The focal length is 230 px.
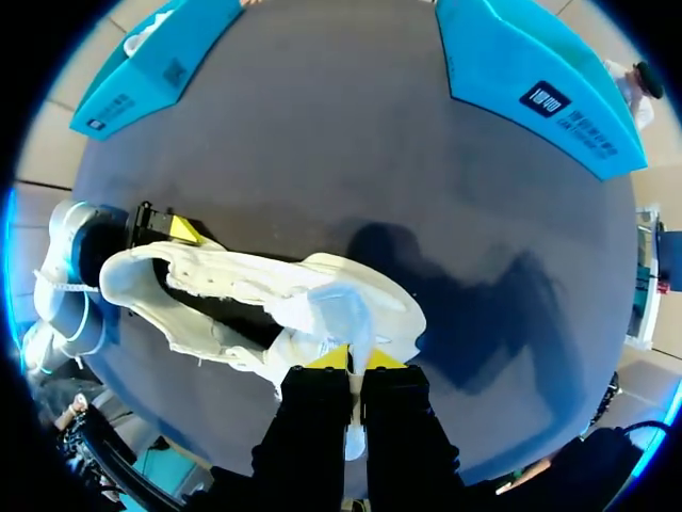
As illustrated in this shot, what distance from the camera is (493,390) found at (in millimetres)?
221

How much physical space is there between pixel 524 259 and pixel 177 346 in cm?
36.4

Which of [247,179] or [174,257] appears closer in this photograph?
[174,257]

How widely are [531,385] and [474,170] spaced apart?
1.042ft

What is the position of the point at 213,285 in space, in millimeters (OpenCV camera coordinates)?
(-130, 21, 174)

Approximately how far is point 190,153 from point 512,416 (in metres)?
0.599

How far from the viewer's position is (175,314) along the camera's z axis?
0.528 ft

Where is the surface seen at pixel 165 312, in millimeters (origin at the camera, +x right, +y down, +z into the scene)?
(-183, 47, 154)

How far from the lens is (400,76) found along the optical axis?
0.671 ft

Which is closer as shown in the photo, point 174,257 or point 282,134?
point 174,257

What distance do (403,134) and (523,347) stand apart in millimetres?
300

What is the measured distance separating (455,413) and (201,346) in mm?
296

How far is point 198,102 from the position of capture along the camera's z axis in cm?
20.2

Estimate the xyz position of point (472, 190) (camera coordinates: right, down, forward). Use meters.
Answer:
(0.126, -0.078, 0.211)

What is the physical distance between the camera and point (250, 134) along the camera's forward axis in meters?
0.207

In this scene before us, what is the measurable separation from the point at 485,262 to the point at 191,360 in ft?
1.253

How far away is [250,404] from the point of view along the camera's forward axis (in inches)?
8.67

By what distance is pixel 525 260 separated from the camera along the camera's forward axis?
0.214 meters

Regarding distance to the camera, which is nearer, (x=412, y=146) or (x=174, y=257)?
(x=174, y=257)

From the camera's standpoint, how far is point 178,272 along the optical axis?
165 millimetres

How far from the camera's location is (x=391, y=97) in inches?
8.12
